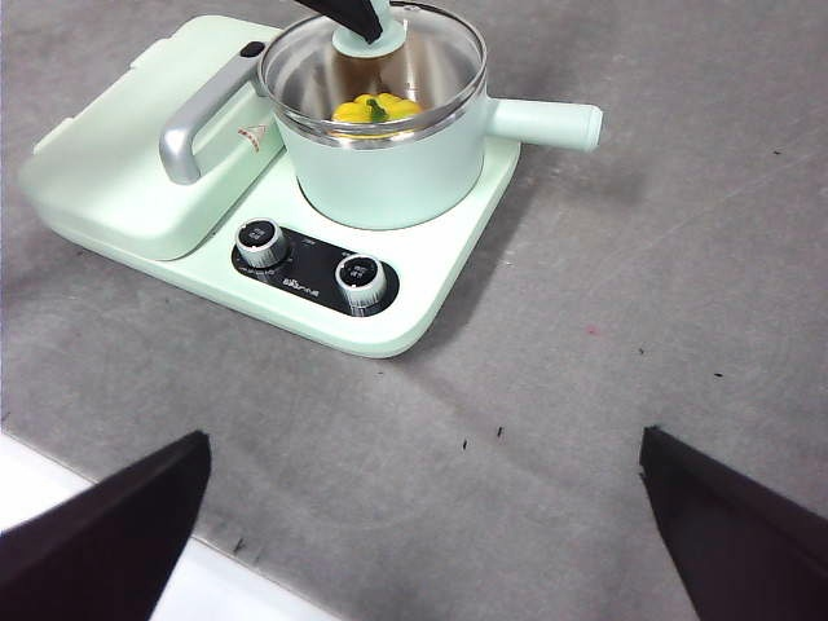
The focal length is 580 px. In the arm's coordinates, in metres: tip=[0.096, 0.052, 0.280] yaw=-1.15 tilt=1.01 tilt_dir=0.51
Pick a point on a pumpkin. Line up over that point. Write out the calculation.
Pumpkin: pixel (369, 111)
Spot straight below the gripper: below the picture
Gap right in the picture ≈ -0.065 m
Gap up in the picture ≈ 0.332 m
Picture right, in the arm's axes = (cos(yaw), sin(yaw)) = (cos(-1.15), sin(-1.15)) = (0.408, -0.913)
Picture up, in the arm's axes = (-sin(yaw), cos(yaw)) = (0.913, 0.408)
Move = gap right × picture right + gap up × picture up = -0.065 × (0.408, -0.913) + 0.332 × (0.913, 0.408) = (0.277, 0.195) m
Target = tip + move = (0.096, 0.052) + (0.277, 0.195) = (0.373, 0.247) m
Distance to move = √(0.277² + 0.195²) = 0.339 m
Lined up before moving (within 0.02 m)? 0.339 ≥ 0.02, so no
